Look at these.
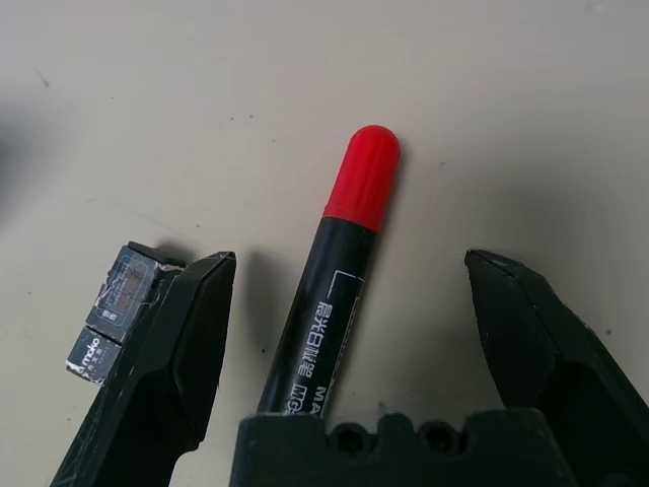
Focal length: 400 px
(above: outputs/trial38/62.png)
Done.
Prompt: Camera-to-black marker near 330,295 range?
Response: 11.4 cm

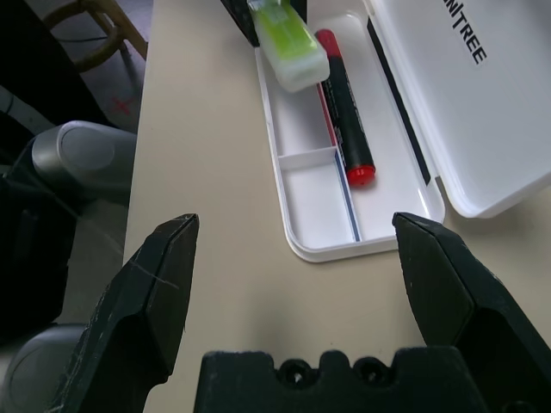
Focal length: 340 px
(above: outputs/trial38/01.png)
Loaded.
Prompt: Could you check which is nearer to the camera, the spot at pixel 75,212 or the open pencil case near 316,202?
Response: the open pencil case near 316,202

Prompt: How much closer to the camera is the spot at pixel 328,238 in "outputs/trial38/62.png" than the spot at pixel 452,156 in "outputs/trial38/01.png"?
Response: 6.6 cm

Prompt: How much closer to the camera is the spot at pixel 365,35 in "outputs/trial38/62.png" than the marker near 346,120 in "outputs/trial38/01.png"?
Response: 6.3 cm

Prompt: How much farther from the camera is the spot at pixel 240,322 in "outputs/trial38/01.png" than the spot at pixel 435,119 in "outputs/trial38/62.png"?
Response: 4.6 cm

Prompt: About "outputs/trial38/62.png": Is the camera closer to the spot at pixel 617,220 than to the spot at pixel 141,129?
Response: yes

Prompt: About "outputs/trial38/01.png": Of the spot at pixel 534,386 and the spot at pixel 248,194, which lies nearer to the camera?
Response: the spot at pixel 534,386

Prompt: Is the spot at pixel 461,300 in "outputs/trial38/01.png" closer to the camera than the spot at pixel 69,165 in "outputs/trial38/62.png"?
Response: yes

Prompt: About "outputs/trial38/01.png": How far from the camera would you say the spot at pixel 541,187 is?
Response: 13.7 cm

